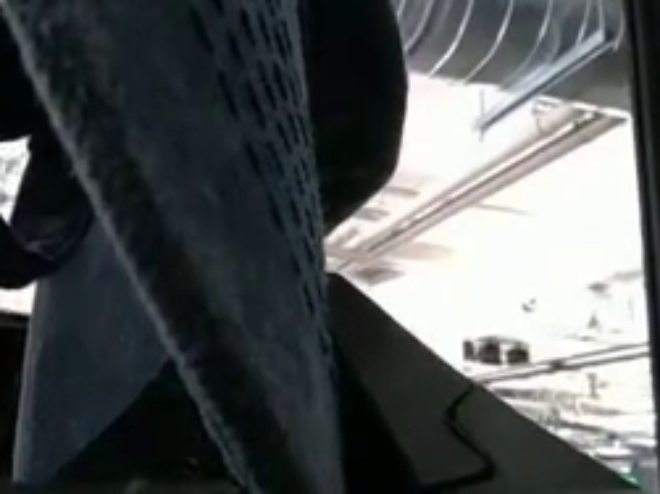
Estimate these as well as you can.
* **lens-to-surface at (114, 211) distance (cm):** 6.0
* **dist the surface at (450, 319) to the surface at (138, 45) (cm):** 446.5
* **the surface at (590, 400) distance from lens (cm):** 467.6
* **the surface at (138, 45) camera range (cm):** 6.0
